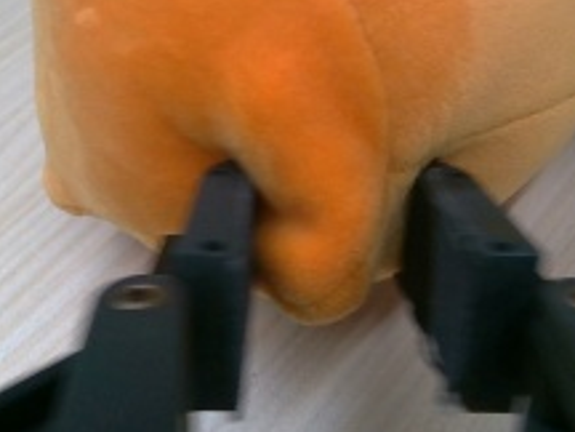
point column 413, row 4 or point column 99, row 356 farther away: point column 413, row 4
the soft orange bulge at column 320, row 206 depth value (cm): 8.7
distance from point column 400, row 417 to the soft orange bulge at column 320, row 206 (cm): 6.6
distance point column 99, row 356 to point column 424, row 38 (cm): 7.1
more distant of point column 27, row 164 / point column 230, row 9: point column 27, row 164
